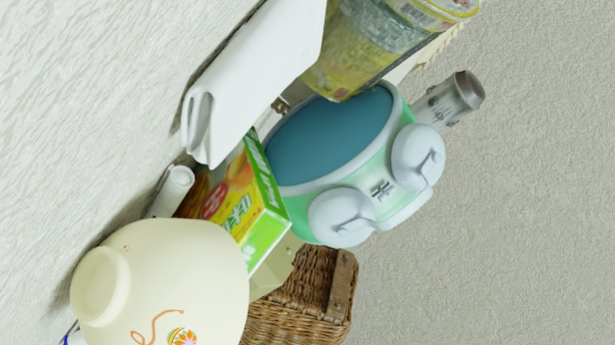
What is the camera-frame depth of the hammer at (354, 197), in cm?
90.4
